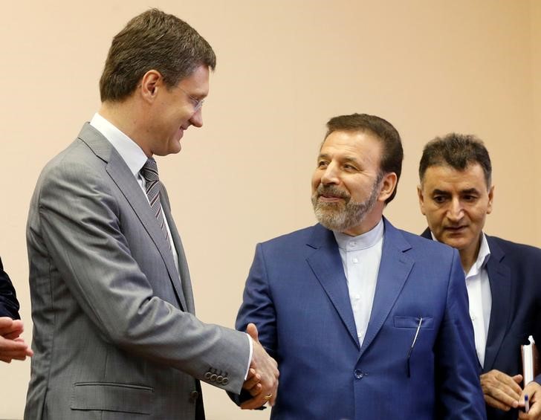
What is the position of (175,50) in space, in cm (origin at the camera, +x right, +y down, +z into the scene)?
(-26, -44, 247)

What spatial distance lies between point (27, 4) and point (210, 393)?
6.55 ft

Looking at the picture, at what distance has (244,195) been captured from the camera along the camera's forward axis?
14.8 feet

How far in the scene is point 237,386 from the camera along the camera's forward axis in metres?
2.31

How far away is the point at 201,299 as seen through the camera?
4379 mm

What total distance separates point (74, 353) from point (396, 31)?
130 inches

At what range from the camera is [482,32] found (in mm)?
5227

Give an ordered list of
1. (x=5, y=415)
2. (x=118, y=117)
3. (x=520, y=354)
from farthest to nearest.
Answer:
(x=5, y=415) > (x=520, y=354) > (x=118, y=117)

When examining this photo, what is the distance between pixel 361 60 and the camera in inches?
193

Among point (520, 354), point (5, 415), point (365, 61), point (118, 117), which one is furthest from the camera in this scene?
point (365, 61)

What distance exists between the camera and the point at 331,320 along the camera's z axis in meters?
2.75

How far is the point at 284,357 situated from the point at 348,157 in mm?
688

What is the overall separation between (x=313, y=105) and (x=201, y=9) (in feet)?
2.53

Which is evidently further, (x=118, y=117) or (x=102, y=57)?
(x=102, y=57)

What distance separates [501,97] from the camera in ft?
17.2

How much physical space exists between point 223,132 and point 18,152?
1005 mm

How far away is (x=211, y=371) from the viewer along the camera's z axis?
2273 mm

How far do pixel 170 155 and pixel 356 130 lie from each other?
59.4 inches

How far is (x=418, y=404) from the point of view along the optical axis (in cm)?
272

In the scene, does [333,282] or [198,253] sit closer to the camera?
[333,282]

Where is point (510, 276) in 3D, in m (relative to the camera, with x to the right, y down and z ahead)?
(0.87, 0.24, 3.26)

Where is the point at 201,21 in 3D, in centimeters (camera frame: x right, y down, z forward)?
(-34, -93, 445)

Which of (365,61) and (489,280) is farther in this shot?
(365,61)
